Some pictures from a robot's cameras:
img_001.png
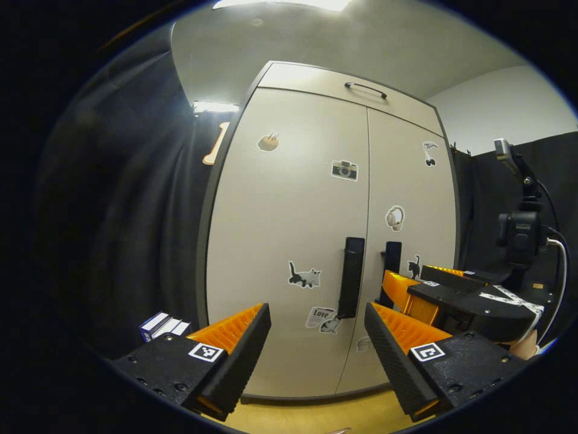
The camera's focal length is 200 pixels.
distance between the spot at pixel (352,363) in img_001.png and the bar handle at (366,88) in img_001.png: 73.0 centimeters
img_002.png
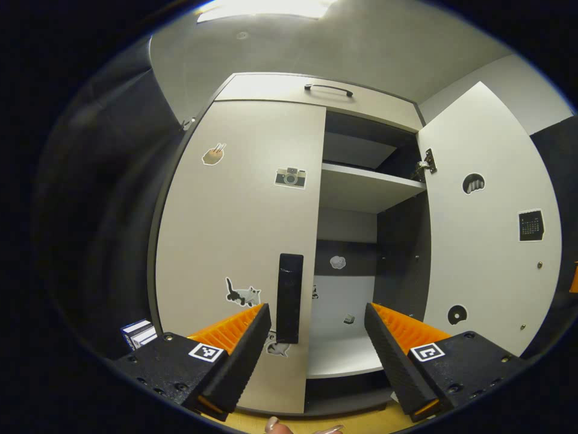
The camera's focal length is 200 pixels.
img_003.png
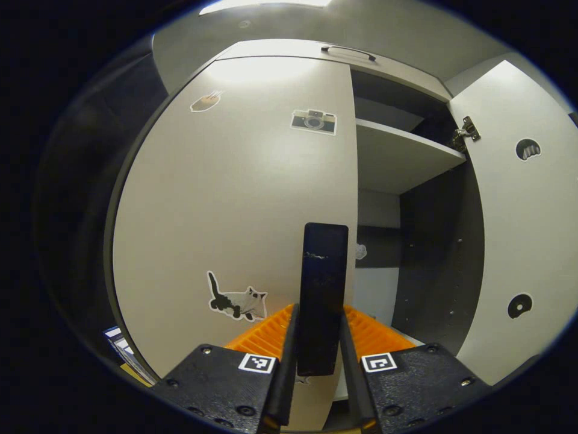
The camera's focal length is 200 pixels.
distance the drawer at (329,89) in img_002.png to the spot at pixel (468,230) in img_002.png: 45.2 centimeters
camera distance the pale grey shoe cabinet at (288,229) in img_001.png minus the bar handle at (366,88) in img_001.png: -7.2 centimeters
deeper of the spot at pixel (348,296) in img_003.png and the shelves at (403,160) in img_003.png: The shelves at (403,160) in img_003.png
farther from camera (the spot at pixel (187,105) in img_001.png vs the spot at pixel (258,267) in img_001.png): The spot at pixel (187,105) in img_001.png
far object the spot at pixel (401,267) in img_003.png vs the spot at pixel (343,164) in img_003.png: The spot at pixel (401,267) in img_003.png
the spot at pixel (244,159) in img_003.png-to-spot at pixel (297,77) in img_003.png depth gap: 3.5 centimeters
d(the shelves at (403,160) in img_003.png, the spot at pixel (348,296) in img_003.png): 30.5 centimeters
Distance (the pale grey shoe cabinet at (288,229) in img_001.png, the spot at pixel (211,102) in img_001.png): 283.9 centimeters
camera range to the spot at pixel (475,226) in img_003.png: 20.7 centimeters
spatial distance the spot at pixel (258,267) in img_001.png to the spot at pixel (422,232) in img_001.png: 31.0 centimeters
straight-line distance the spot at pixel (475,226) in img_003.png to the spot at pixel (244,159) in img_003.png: 36.1 centimeters
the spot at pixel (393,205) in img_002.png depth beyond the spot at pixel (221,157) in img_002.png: 19.4 centimeters
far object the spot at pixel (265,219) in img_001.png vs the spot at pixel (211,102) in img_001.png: The spot at pixel (211,102) in img_001.png
